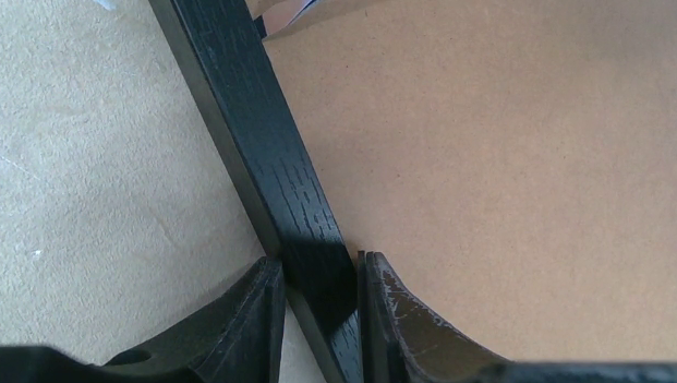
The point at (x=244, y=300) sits 0.10 m from the camera.
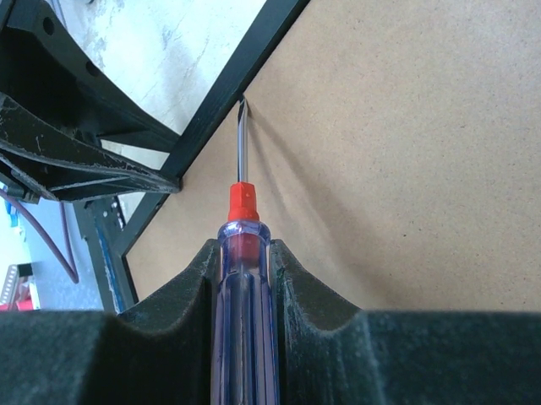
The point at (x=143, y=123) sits 0.23 m from the camera.
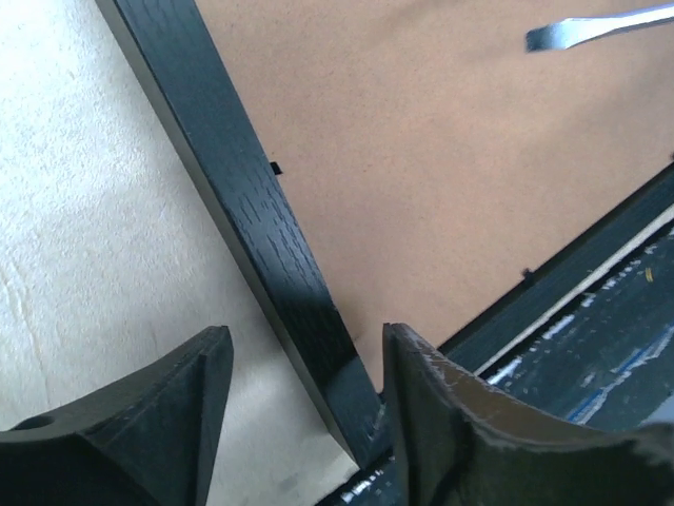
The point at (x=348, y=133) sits 0.15 m from the camera.
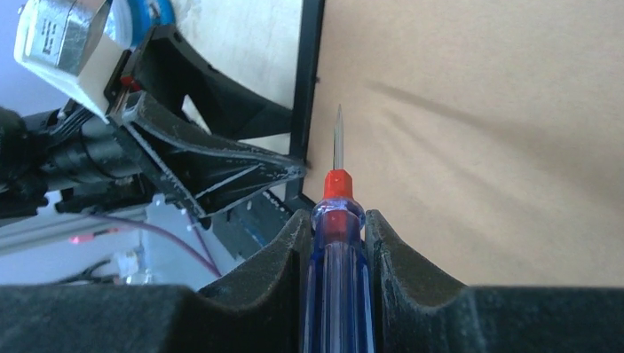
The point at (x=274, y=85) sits 0.35 m from the camera.
